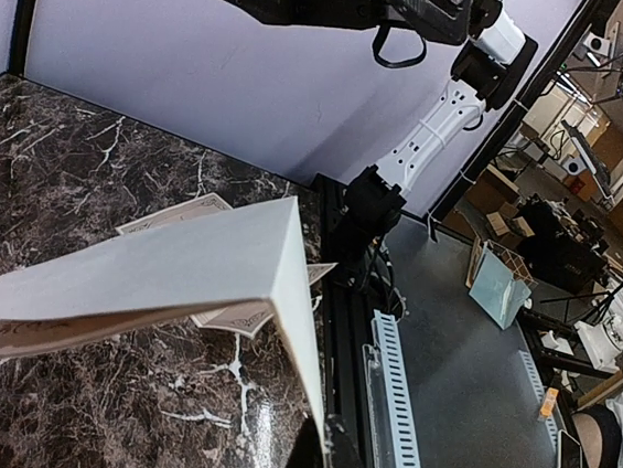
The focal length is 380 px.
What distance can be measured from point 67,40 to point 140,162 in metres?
0.36

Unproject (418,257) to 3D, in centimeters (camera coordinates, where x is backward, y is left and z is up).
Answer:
(-74.1, -21.5, -4.8)

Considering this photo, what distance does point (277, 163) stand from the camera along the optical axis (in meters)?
0.79

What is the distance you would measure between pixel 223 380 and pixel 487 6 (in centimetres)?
44.5

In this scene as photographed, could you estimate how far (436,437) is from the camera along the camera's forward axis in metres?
0.43

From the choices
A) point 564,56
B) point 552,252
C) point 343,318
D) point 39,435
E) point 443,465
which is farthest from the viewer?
point 552,252

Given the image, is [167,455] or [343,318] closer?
[167,455]

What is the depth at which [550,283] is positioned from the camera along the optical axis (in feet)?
10.57

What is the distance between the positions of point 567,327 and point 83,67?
129.7 cm

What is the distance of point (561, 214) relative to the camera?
10.780 feet

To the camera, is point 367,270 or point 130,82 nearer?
point 367,270

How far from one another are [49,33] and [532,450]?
119.3 centimetres

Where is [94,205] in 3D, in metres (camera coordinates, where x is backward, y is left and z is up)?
(-0.452, 0.292, 0.037)

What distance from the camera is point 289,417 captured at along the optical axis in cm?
37.5

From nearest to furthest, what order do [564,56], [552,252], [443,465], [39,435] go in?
[39,435] → [443,465] → [564,56] → [552,252]

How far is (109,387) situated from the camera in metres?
0.30

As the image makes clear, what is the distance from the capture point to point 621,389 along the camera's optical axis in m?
1.22

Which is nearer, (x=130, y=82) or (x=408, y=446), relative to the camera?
(x=408, y=446)

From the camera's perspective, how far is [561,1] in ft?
1.75

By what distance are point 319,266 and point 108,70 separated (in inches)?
22.41

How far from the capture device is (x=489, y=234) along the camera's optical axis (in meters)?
3.27

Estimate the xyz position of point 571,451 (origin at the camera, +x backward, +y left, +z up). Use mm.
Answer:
(-502, -478, -403)

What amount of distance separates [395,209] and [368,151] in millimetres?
259
